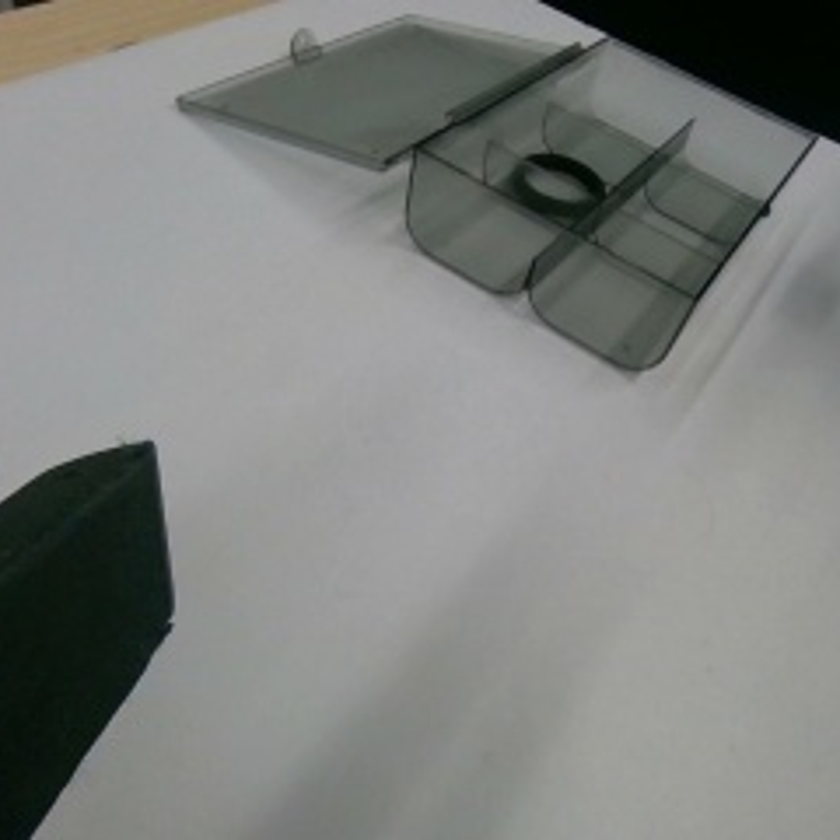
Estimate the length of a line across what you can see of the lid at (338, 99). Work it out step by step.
True span: about 16.2 cm
Endpoints: (210, 118), (553, 69)
Span in the image = sqrt((553 - 210)^2 + (118 - 69)^2) = 346 px
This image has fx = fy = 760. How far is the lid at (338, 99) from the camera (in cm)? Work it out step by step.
Distance from the camera = focal length * true span / span in the image = 760 * 16.2 / 346 = 35.6 cm
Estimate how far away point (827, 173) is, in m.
0.45
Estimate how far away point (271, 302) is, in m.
0.28
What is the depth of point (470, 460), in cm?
25.7
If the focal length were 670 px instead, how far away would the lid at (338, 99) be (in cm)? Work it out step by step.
Distance from the camera = focal length * true span / span in the image = 670 * 16.2 / 346 = 31.4 cm
